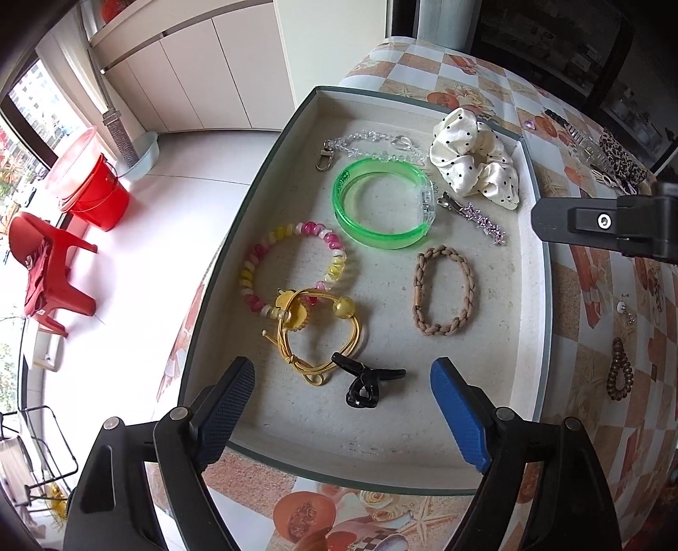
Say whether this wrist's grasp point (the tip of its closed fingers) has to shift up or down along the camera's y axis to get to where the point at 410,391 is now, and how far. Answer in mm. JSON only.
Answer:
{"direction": "down", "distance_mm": 28}

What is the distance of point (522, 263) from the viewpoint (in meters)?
0.174

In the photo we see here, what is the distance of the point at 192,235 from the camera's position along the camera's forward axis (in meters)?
0.870

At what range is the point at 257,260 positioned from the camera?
0.173 meters

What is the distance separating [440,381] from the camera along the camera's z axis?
98 millimetres

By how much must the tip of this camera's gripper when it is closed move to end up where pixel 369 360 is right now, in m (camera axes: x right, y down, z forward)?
(0.017, 0.009, 0.026)

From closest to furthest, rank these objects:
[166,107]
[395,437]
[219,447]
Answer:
[219,447] → [395,437] → [166,107]

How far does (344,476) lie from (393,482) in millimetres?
28

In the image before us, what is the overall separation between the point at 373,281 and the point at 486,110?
0.289 m

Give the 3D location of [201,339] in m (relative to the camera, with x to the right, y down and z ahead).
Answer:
(-0.082, 0.029, 0.136)

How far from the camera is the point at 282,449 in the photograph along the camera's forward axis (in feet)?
0.434

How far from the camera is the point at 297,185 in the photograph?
7.71 inches

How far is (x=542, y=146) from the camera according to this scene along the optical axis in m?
0.224

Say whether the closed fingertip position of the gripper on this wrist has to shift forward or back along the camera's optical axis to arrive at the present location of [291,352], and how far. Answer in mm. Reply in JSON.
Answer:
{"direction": "forward", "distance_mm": 27}

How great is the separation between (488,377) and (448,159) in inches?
6.46

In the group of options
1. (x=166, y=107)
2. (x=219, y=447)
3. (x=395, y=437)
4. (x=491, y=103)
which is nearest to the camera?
(x=219, y=447)

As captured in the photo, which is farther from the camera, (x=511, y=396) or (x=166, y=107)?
(x=166, y=107)

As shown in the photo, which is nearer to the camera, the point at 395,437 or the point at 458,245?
the point at 395,437

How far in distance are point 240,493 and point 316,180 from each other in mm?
246

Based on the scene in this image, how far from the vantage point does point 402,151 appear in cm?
20.4

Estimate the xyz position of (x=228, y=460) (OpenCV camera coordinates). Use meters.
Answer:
(-0.079, 0.119, 0.141)

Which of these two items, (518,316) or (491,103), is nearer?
(518,316)

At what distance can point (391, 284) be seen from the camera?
16.9 cm

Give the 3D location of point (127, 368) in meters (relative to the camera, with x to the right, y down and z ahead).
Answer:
(-0.825, 0.302, 0.718)

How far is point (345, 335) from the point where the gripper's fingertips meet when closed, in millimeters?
30

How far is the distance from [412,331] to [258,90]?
98.5cm

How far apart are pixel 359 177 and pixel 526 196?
0.147 metres
